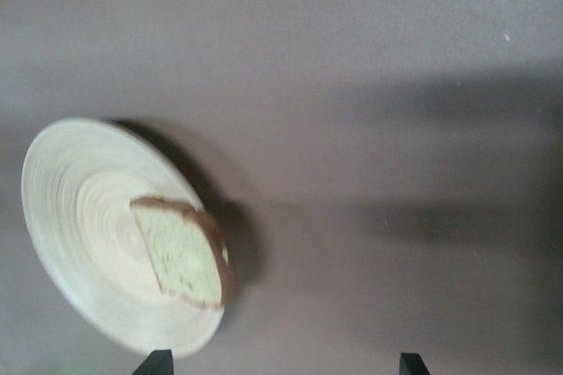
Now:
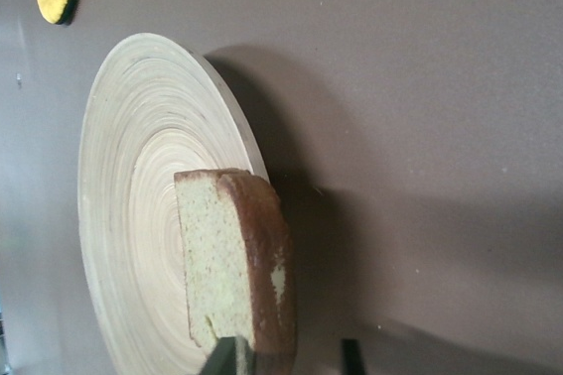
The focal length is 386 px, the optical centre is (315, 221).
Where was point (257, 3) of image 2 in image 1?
[162, 97]
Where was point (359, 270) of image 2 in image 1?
[252, 236]
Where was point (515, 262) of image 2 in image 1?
[314, 224]
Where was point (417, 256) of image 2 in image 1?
[277, 227]
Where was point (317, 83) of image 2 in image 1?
[211, 147]
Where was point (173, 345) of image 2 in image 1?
[141, 301]
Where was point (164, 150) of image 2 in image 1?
[105, 181]
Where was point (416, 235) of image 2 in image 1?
[275, 218]
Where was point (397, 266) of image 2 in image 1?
[270, 232]
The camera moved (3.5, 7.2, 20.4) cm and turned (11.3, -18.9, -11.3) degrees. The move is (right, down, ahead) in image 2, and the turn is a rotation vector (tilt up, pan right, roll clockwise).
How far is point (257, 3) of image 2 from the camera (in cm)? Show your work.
Match in image 1: (162, 97)
Lens distortion: small
Corrected for the turn = (162, 97) rotated by (-11.3, 18.9, 11.3) degrees = (317, 169)
Shift in y = 169 - 3 = 166 px
Pixels from centre = 169 - 221 = -52 px
Depth = (focal length * move down - pixels from centre * move ahead) / shift = (386 * 7.2 - (-52) * 20.4) / 166 = (2779.2 - (-1060.8)) / 166 = 3840 / 166 = 23.1 cm
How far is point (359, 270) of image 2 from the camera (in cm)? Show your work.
Match in image 1: (252, 236)
Lens distortion: small
Corrected for the turn = (252, 236) rotated by (-11.3, 18.9, 11.3) degrees = (371, 314)
Shift in y = 314 - 270 = 44 px
Pixels from centre = 314 - 221 = 93 px
Depth = (focal length * move down - pixels from centre * move ahead) / shift = (386 * 7.2 - 93 * 20.4) / 44 = (2779.2 - 1897.2) / 44 = 882 / 44 = 20.0 cm
